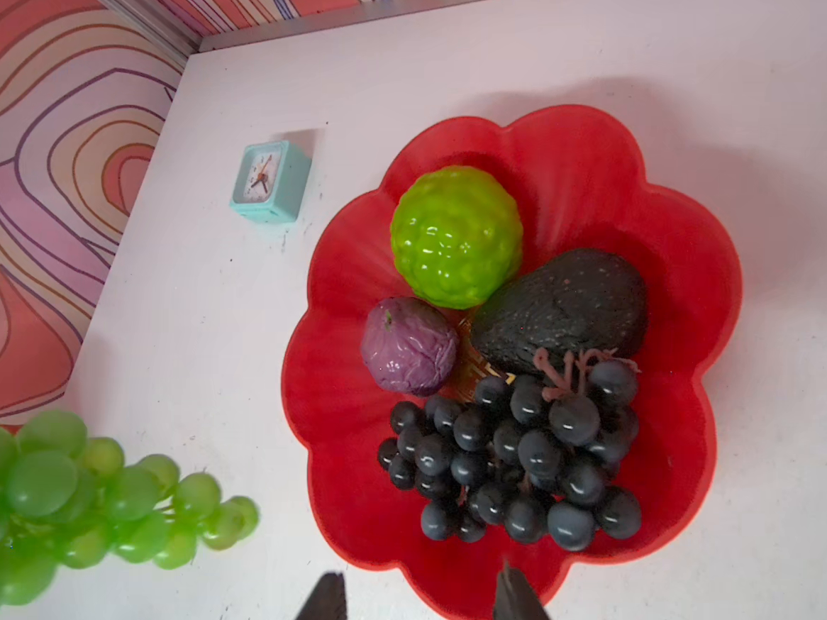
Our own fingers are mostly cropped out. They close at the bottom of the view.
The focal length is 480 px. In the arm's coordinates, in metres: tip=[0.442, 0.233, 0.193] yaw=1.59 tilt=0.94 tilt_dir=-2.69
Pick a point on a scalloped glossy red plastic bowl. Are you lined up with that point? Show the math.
Scalloped glossy red plastic bowl: at (686, 247)
Where the gripper would land if lowered straight down: (578, 557)
Offset right in the image ≈ 0.059 m
Offset up in the image ≈ 0.123 m
Image right, in the arm's axes = (cos(yaw), sin(yaw)) = (cos(1.59), sin(1.59)) = (-0.019, 1.000)
Image up, in the arm's axes = (-sin(yaw), cos(yaw)) = (-1.000, -0.019)
Move = offset right * image right + offset up * image up = 0.059 * (-0.019, 1.000) + 0.123 * (-1.000, -0.019) = (-0.124, 0.057) m
Goal = tip + move = (0.442, 0.233) + (-0.124, 0.057) = (0.318, 0.290) m
Distance to move = sqrt((-0.124)^2 + 0.057^2) = 0.136 m
Lined up (within 0.02 m)? 0.136 >= 0.02, so no
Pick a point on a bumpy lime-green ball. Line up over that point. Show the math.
Bumpy lime-green ball: at (456, 236)
Where the gripper would land if lowered straight down: (578, 557)
Offset right in the image ≈ -0.045 m
Offset up in the image ≈ 0.145 m
Image right, in the arm's axes = (cos(yaw), sin(yaw)) = (cos(1.59), sin(1.59)) = (-0.019, 1.000)
Image up, in the arm's axes = (-sin(yaw), cos(yaw)) = (-1.000, -0.019)
Move = offset right * image right + offset up * image up = -0.045 * (-0.019, 1.000) + 0.145 * (-1.000, -0.019) = (-0.144, -0.048) m
Goal = tip + move = (0.442, 0.233) + (-0.144, -0.048) = (0.298, 0.185) m
Distance to move = sqrt((-0.144)^2 + (-0.048)^2) = 0.152 m
Lined up before the move (within 0.02 m)? 0.152 >= 0.02, so no
